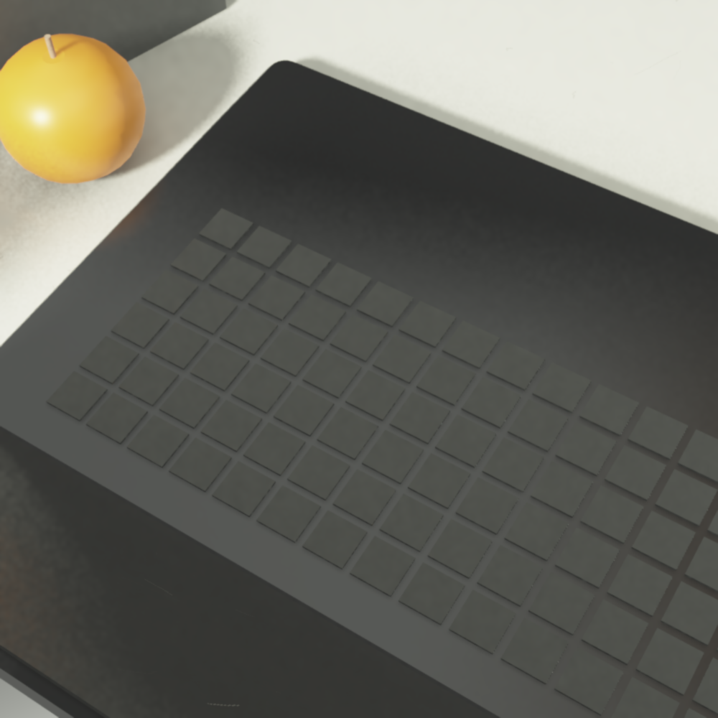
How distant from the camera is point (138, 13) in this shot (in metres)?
0.56

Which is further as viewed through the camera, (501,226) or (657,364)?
(501,226)

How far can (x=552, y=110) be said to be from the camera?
1.783 feet

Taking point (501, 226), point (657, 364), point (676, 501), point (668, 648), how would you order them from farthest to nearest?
point (501, 226) > point (657, 364) > point (676, 501) > point (668, 648)

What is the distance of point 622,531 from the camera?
0.41 metres

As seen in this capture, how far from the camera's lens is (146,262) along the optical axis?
19.08 inches

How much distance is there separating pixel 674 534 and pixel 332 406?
0.421 feet

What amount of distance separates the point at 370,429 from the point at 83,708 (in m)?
0.24

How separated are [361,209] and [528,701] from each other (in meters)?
0.21

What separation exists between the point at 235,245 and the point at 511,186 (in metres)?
0.12

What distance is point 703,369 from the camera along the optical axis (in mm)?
446

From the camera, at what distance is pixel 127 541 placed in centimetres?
35.1

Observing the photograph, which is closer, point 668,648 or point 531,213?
point 668,648

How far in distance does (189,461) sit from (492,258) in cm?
14.6

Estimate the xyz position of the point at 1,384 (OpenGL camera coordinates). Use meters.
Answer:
(-0.134, -0.010, -0.453)

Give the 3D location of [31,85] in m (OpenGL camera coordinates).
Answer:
(-0.131, 0.110, -0.484)

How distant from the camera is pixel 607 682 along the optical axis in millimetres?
378

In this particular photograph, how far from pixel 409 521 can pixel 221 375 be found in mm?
93

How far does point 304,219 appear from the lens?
0.49 m

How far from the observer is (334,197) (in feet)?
1.65

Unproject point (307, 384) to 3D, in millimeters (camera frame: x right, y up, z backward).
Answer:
(-19, -9, -448)

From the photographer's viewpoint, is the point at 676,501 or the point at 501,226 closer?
the point at 676,501

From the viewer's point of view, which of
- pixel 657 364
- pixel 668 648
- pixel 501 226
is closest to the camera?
pixel 668 648
